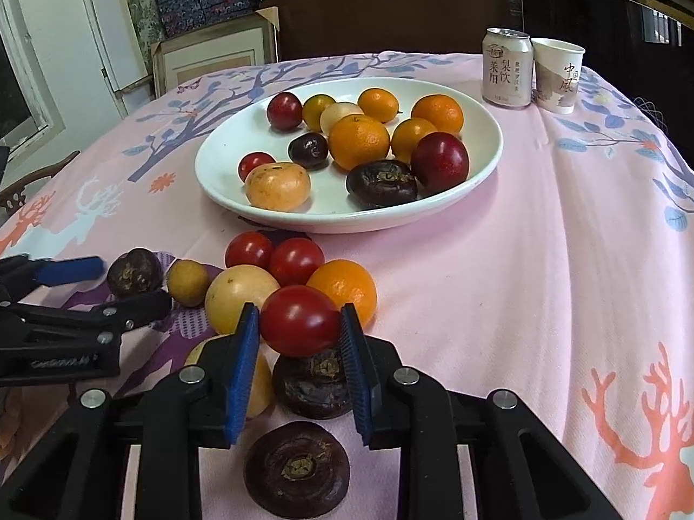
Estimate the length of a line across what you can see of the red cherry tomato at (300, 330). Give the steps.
True size ≈ 2.8 cm
Opposite edges: (300, 285), (300, 358)
Apparent size = 358 - 285 = 73 px
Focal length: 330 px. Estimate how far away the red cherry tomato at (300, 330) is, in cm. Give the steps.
Distance from the camera = focal length · true size / apparent size = 330 · 2.8 / 73 = 12.7 cm
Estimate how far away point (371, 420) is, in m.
0.066
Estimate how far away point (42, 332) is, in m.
0.112
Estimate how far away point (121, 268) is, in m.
0.203
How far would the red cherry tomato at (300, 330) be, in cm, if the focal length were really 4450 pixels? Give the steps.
Distance from the camera = focal length · true size / apparent size = 4450 · 2.8 / 73 = 170.7 cm
